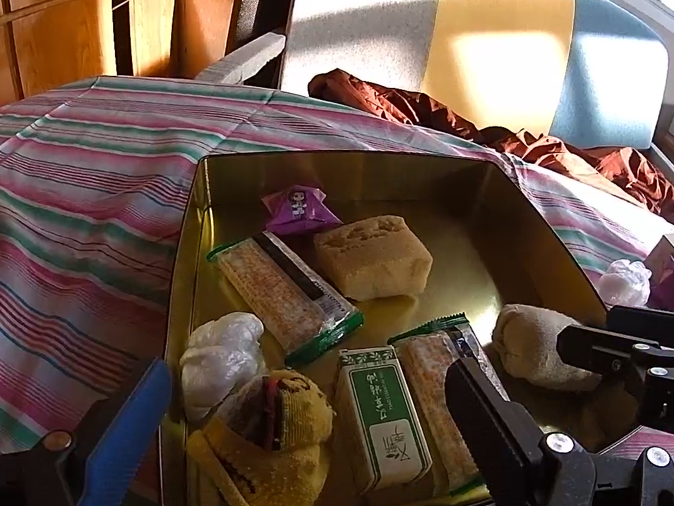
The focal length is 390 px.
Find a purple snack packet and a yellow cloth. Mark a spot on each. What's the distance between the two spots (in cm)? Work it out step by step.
Purple snack packet: pixel (297, 210), depth ≈ 29.4 cm
Yellow cloth: pixel (269, 487), depth ≈ 14.0 cm
Offset in the image plane ≈ 13.0 cm
Depth offset = 29.4 - 14.0 = 15.4 cm
Total distance = sqrt(offset in the image plane^2 + depth offset^2) = sqrt(13.0^2 + 15.4^2) = 20.2 cm
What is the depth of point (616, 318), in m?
0.169
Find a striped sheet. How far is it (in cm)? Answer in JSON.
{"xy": [23, 241], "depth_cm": 27.9}
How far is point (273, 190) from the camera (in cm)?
33.8
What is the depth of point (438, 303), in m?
0.274
